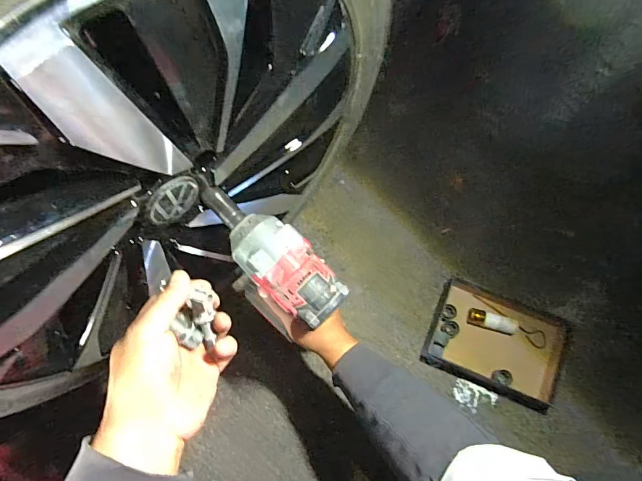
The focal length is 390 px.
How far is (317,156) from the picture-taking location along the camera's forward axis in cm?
56.2

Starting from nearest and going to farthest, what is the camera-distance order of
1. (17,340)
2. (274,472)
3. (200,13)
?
1. (200,13)
2. (17,340)
3. (274,472)

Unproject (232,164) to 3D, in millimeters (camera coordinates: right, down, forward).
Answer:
(-99, -83, 429)

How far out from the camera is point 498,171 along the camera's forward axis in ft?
2.644

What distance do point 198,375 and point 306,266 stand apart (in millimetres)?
163

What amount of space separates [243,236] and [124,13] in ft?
0.798

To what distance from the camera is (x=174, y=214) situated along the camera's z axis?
1.388ft

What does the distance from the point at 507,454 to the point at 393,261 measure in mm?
439

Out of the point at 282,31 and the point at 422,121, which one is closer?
the point at 282,31

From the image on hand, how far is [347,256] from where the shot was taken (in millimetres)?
763

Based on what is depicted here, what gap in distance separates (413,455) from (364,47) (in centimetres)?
43.0

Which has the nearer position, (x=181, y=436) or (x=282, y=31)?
(x=181, y=436)

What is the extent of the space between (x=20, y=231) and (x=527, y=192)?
2.636 ft

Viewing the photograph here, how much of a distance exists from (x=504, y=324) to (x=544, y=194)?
268 mm

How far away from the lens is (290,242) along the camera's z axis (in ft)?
1.393

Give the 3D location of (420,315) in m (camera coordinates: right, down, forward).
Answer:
(0.187, 0.143, 0.729)

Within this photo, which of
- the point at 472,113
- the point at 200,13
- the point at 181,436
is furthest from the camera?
the point at 472,113

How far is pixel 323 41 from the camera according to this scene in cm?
36.9

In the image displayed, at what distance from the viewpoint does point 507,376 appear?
661mm

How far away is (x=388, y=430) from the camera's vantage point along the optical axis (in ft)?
1.341

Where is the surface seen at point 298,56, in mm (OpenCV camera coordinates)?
(-21, -166, 362)

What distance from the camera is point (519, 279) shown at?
817 mm

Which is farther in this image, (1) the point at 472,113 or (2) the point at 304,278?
(1) the point at 472,113
